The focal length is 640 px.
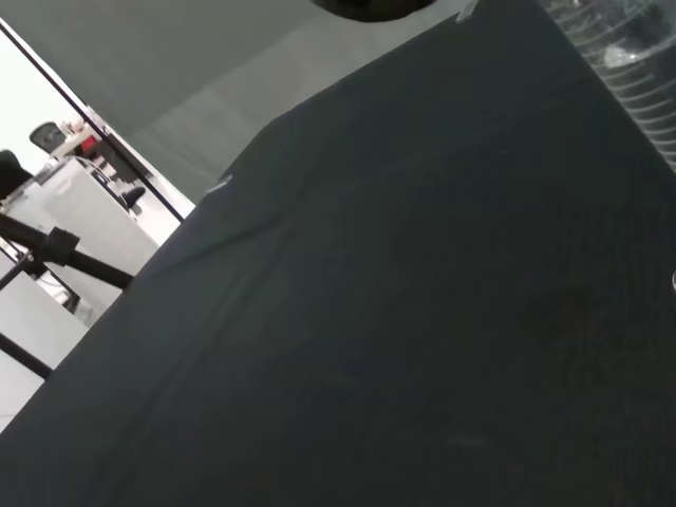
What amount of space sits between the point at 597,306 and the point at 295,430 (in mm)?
144

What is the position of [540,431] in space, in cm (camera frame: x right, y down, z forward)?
(6.6, 5.9, 21.6)

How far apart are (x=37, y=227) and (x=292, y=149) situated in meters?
1.75

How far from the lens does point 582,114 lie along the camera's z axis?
362 mm

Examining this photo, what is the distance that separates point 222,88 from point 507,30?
54.69 inches

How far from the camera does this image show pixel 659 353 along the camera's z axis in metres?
0.21

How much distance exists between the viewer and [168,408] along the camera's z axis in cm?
39.6

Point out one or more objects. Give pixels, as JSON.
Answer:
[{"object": "clear cylinder", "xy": [633, 73]}]

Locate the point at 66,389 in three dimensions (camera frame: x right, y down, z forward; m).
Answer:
(-0.227, 0.112, 0.539)

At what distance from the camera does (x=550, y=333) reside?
247 mm

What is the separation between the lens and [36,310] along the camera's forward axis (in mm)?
2415

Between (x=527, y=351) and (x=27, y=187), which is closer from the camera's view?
(x=527, y=351)

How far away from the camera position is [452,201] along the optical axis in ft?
1.24

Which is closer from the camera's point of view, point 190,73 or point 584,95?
point 584,95

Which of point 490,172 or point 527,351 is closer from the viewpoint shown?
point 527,351

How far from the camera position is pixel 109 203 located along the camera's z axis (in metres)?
2.35

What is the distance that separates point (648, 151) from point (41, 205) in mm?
2186

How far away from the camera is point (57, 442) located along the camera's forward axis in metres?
0.46
